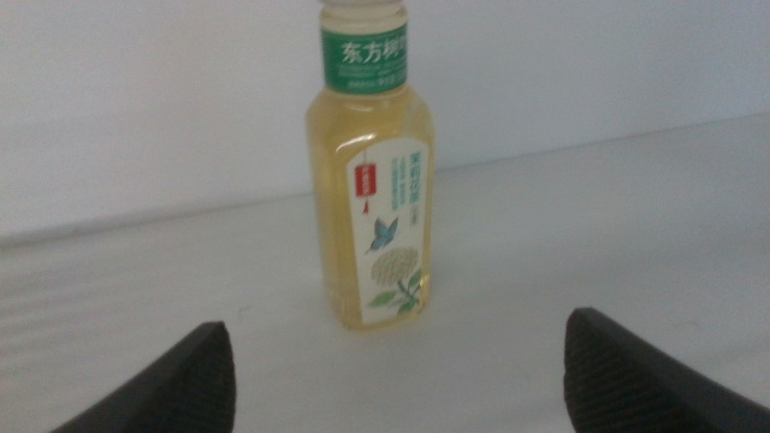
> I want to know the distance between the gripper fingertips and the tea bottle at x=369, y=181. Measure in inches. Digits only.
5.9
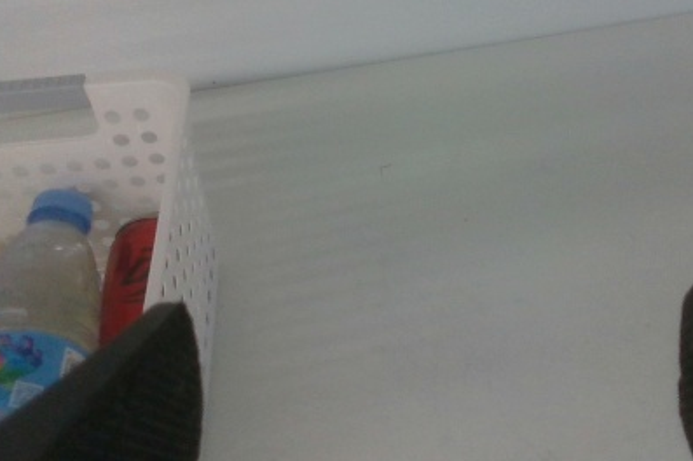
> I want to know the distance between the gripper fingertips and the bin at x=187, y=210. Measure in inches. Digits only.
11.7
